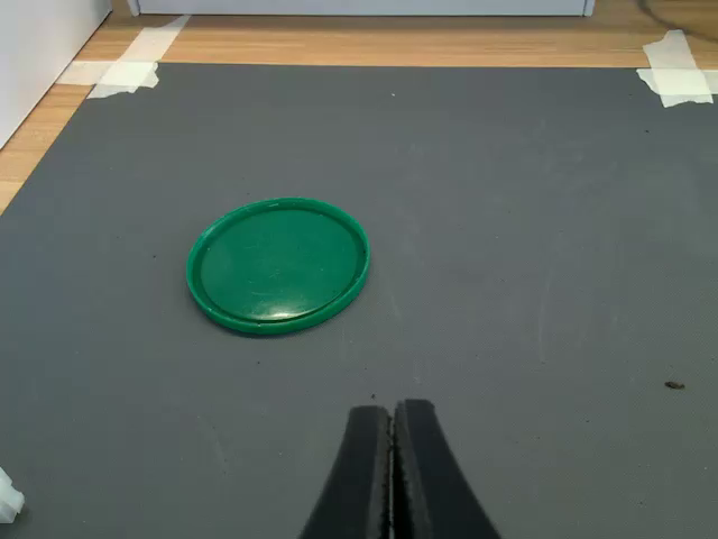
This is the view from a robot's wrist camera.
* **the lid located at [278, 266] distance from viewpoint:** 13 inches
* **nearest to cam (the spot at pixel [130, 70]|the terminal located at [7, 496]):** the terminal located at [7, 496]
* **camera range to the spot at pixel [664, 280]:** 13 inches
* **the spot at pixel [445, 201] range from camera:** 14 inches
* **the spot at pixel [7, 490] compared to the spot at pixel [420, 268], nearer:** the spot at pixel [7, 490]
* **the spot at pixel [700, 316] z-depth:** 12 inches
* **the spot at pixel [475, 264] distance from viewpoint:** 13 inches
